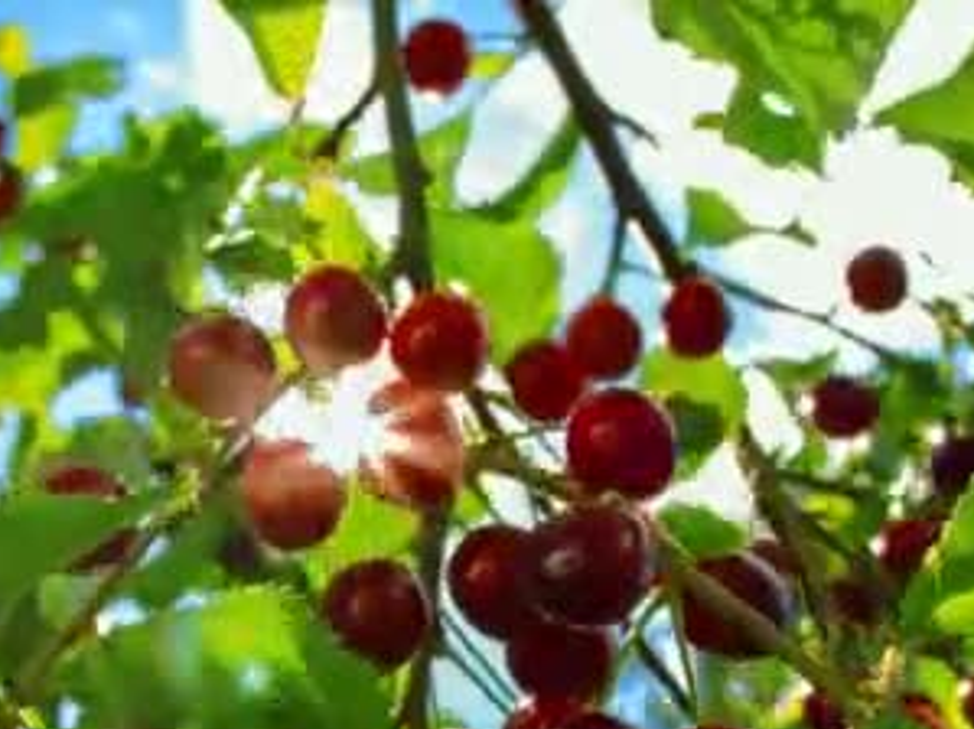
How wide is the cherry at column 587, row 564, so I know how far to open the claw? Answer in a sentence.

It's about 0.7 inches across.

